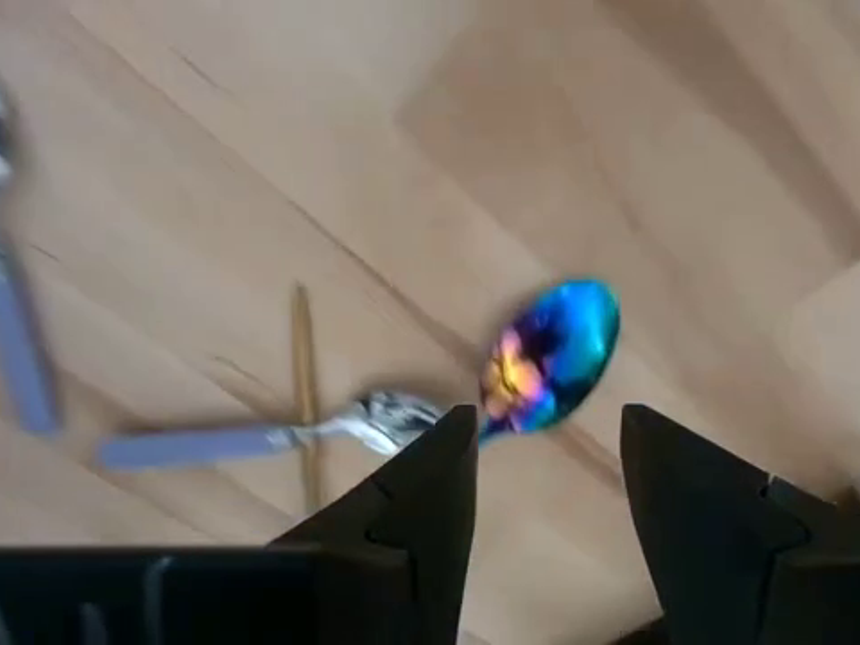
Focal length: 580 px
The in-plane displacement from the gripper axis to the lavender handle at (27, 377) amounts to 21.8 centimeters left and 5.3 centimeters down.
